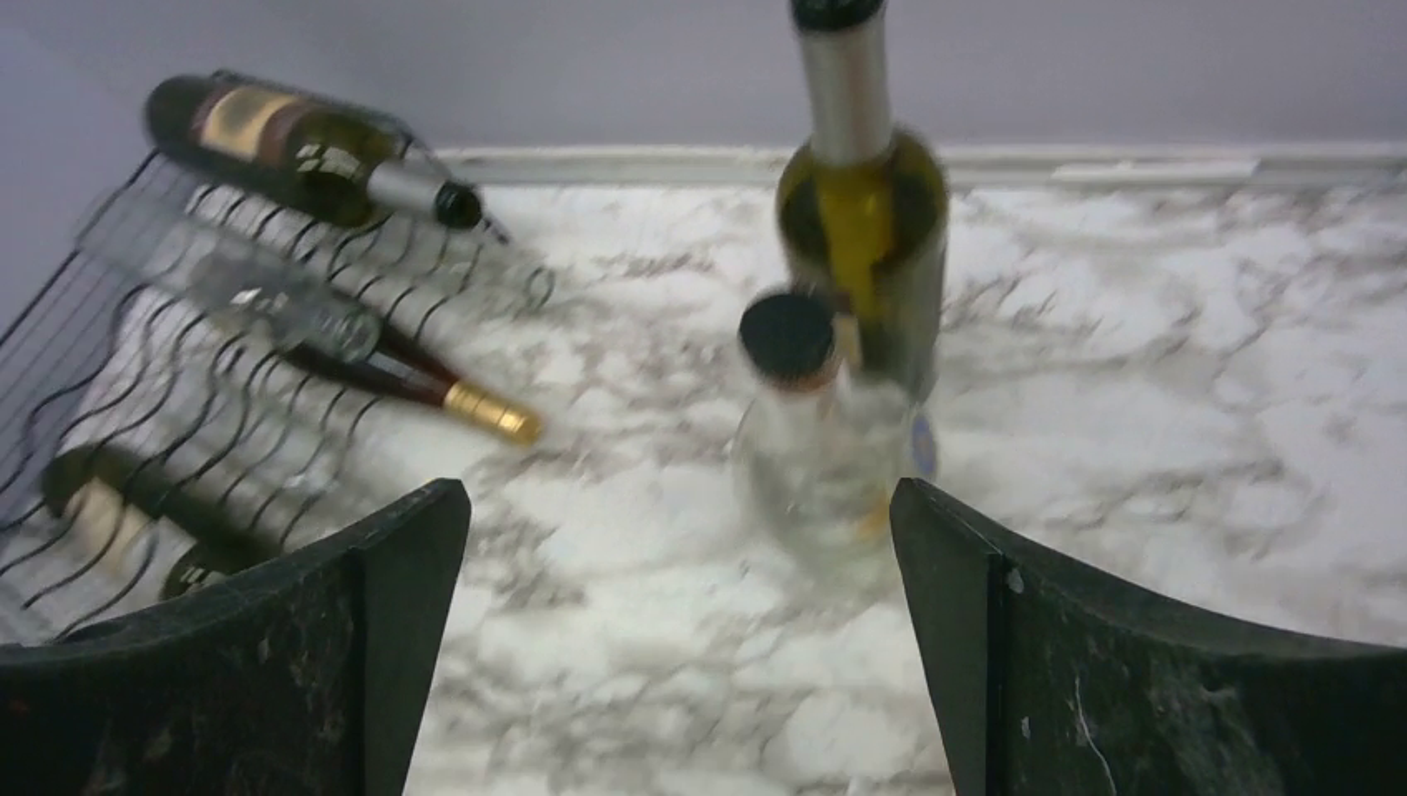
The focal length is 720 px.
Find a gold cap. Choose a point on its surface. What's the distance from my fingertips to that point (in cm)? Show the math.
Where the fingertips would meet: at (681, 493), depth ≈ 14.9 cm
Gold cap: at (472, 402), depth ≈ 48.5 cm
Ahead = object depth - fingertip depth = 48.5 - 14.9 = 33.6 cm
Right of the fingertips ≈ -15.3 cm
Down from the fingertips ≈ -1.9 cm
Total distance = sqrt(ahead^2 + right^2 + down^2) = sqrt(33.6^2 + (-15.3)^2 + (-1.9)^2) = 37.0 cm
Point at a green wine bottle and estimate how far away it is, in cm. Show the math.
Position in the image: (291, 148)
Opposite edges: (296, 209), (335, 106)
Span in the image = sqrt((335 - 296)^2 + (209 - 106)^2) = 110 px
True span ≈ 7.0 cm
Distance = focal length * true span / span in the image = 720 * 7.0 / 110 = 45.8 cm
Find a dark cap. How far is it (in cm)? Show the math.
Position in the image: (783, 327)
Opposite edges: (740, 337), (833, 337)
Span in the image = 833 - 740 = 93 px
True span ≈ 2.7 cm
Distance = focal length * true span / span in the image = 720 * 2.7 / 93 = 20.9 cm
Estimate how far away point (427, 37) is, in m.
0.533
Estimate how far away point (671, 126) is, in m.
0.569
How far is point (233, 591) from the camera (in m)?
0.088
